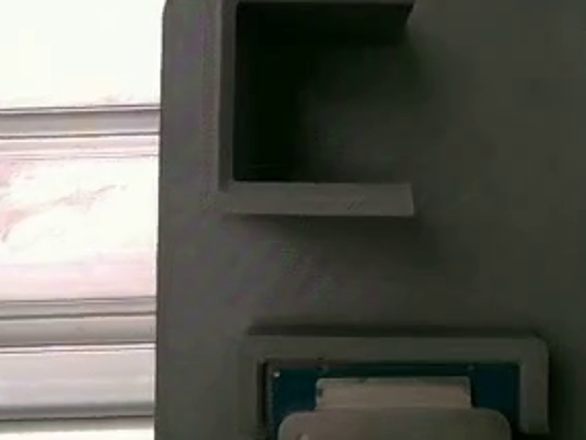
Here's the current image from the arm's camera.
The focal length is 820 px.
Could you estimate how far point (5, 406) is from the camera?
Answer: 176 mm
Depth of point (317, 235) from the viewer?
Answer: 160 mm
Is distance camera to point (350, 157) smaller than 80 mm?
Answer: no
From the camera's point of view, is point (233, 214) more than 70 mm away?
Answer: yes
What's the z-distance of point (35, 91) from the camera?
Answer: 172 mm
